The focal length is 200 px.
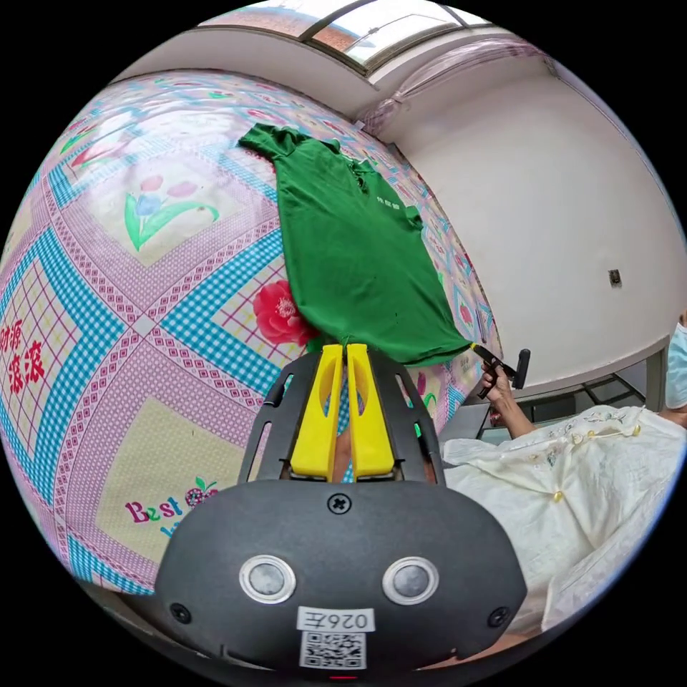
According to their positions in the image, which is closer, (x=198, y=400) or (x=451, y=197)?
(x=198, y=400)

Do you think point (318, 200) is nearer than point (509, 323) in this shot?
Yes

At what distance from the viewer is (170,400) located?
138 millimetres

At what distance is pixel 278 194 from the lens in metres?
0.27

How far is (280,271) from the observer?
24.8 cm

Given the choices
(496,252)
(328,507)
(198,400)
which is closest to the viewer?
(328,507)

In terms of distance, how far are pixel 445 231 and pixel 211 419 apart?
139.1 cm

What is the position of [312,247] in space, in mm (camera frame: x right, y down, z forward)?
(-57, -160, 289)

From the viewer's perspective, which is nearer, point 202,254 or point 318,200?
point 202,254

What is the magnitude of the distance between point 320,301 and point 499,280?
4.944 ft

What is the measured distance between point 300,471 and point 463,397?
671 millimetres

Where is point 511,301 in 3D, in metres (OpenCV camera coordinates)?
(1.183, -0.349, 1.143)

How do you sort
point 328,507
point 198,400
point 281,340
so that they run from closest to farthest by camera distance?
1. point 328,507
2. point 198,400
3. point 281,340

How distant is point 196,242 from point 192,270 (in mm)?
42

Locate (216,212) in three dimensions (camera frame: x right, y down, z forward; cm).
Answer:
(-18.2, -18.9, 20.1)

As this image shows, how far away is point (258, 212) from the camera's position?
24.5 cm

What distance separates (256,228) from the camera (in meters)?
0.24

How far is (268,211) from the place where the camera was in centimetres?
25.6

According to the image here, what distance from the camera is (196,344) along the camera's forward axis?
0.541 ft

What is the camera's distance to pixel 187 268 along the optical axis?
17.0cm

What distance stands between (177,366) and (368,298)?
297mm

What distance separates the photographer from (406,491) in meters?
0.05

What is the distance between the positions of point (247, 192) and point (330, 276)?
0.665 feet
